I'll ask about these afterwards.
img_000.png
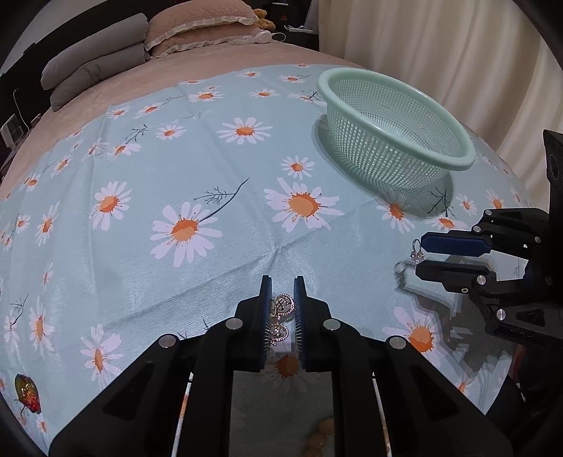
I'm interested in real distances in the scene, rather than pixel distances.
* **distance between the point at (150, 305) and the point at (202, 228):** 7.4 cm
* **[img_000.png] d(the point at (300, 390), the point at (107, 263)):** 17.6 cm
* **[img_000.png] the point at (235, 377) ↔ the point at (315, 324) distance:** 7.5 cm
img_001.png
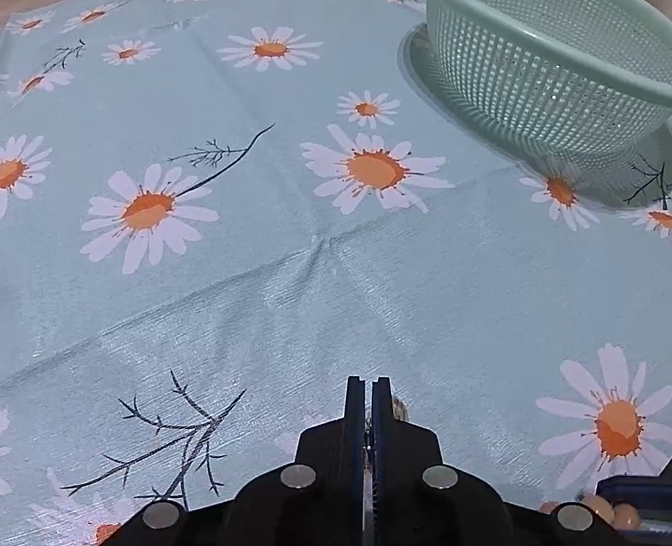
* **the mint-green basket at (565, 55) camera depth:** 15.2 cm
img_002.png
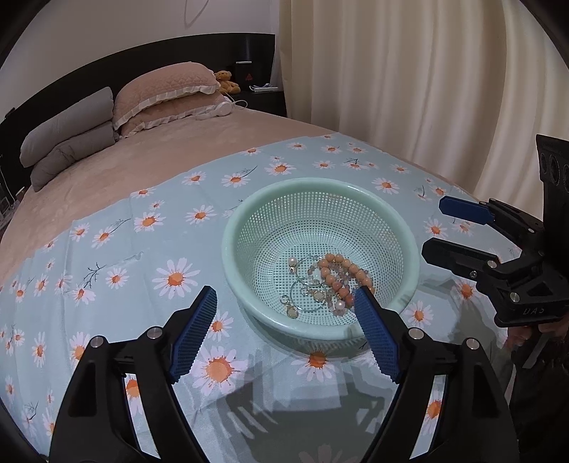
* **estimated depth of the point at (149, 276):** 25.8 cm
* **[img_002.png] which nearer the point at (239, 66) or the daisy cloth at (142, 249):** the daisy cloth at (142, 249)
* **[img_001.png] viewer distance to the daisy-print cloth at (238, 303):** 15.3 cm
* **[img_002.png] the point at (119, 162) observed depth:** 59.4 cm
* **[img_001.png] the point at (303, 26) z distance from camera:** 28.4 cm
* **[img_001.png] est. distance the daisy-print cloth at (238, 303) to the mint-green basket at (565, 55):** 16.8 cm
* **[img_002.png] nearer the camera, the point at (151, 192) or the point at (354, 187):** the point at (354, 187)
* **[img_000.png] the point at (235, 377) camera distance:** 10.9 cm
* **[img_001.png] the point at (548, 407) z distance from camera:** 13.5 cm
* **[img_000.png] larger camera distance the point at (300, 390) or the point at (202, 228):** the point at (202, 228)
